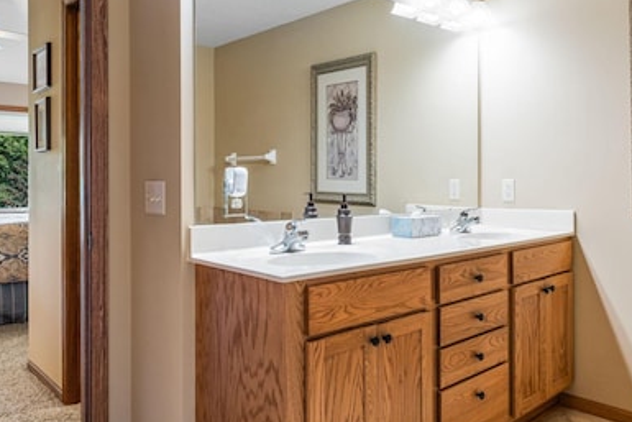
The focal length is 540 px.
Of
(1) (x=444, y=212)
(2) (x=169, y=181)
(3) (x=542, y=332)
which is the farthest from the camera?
(1) (x=444, y=212)

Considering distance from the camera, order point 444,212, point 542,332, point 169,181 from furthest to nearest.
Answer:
point 444,212, point 542,332, point 169,181

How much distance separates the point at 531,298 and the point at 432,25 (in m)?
1.49

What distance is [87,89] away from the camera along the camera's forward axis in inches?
84.7

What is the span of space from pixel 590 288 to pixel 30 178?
10.4 feet

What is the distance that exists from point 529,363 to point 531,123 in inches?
47.7

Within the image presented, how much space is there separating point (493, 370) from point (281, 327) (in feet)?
3.47

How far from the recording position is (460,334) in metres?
1.99

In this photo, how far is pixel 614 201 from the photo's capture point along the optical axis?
2459 mm

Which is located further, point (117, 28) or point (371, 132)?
point (371, 132)

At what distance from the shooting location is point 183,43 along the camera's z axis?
1892 millimetres

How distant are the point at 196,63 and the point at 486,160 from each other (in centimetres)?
173

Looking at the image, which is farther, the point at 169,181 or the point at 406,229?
the point at 406,229

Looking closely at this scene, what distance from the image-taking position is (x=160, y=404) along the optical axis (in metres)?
2.06

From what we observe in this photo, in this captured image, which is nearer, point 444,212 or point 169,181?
point 169,181

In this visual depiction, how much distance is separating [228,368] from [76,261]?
1.36 metres

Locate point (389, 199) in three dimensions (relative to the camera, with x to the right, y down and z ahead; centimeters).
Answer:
(37, -6, 267)

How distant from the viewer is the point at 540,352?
242 centimetres

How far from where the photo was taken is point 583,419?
8.40 ft

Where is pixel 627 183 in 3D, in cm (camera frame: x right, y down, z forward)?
(145, -13, 241)

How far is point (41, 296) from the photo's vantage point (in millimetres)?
3208

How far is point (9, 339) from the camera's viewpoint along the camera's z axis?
4216mm

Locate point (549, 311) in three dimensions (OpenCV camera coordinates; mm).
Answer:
(1089, 466, 2473)
